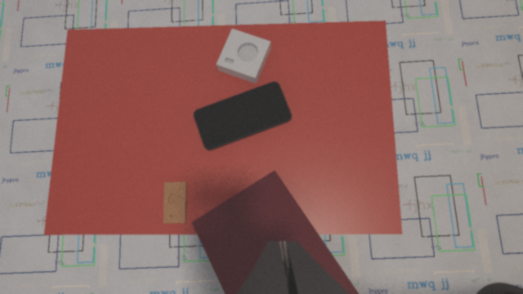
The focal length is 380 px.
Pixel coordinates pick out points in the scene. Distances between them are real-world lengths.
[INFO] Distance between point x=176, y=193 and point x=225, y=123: 5.2 inches
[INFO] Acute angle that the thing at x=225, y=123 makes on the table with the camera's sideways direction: 20°
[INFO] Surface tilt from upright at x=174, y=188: 90°
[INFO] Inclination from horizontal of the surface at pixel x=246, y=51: 1°
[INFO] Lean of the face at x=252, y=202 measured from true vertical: 69°
